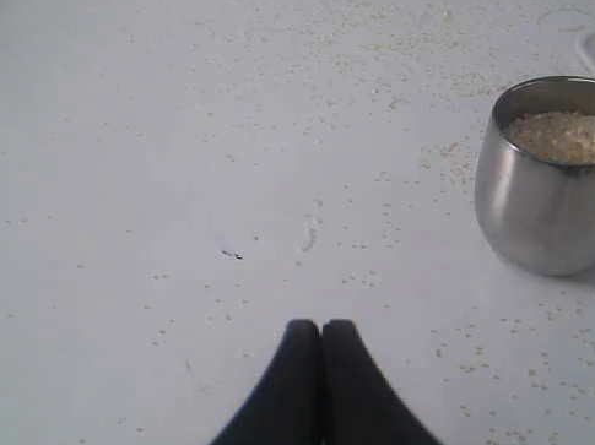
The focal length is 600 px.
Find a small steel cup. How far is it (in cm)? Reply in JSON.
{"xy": [553, 217], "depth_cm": 26.3}
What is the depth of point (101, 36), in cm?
55.0
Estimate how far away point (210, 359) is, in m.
0.278
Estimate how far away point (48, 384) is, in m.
0.278
